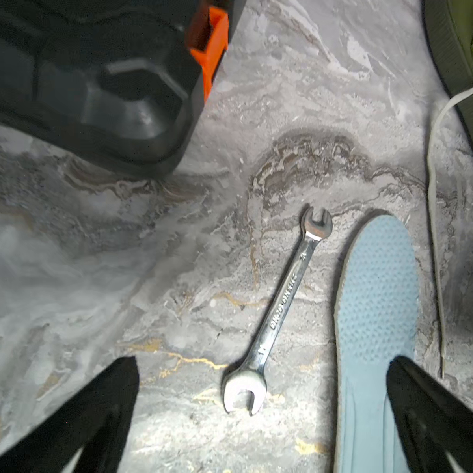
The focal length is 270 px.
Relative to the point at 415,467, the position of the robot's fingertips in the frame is higher.
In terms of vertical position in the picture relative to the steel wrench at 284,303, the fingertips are further down.
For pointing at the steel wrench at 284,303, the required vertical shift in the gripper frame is down.
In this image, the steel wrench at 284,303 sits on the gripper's right.
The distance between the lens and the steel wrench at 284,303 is 19 cm.
